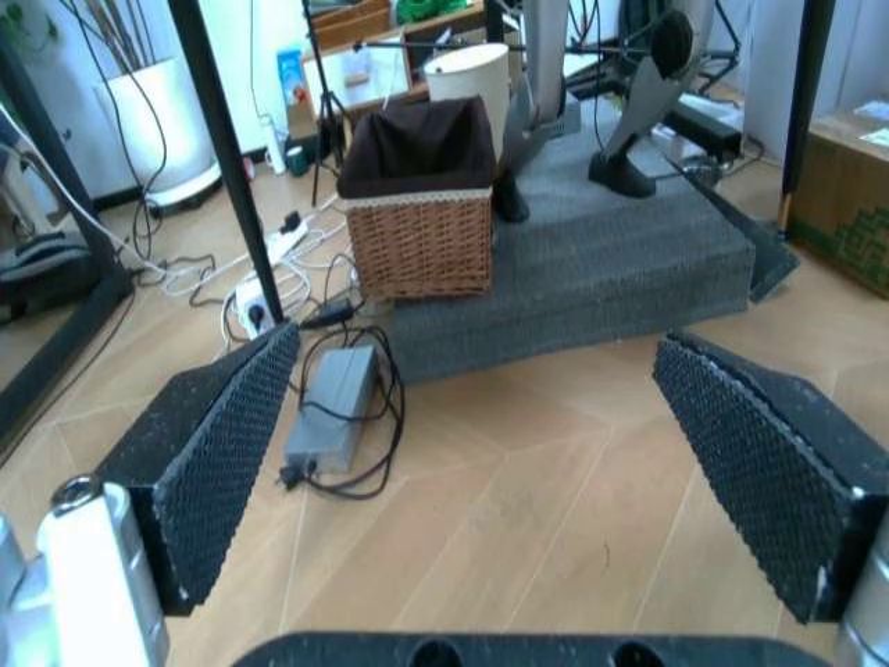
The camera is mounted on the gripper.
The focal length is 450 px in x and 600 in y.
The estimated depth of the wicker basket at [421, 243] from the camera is 95.5 centimetres.
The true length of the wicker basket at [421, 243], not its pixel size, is 28.7 centimetres.
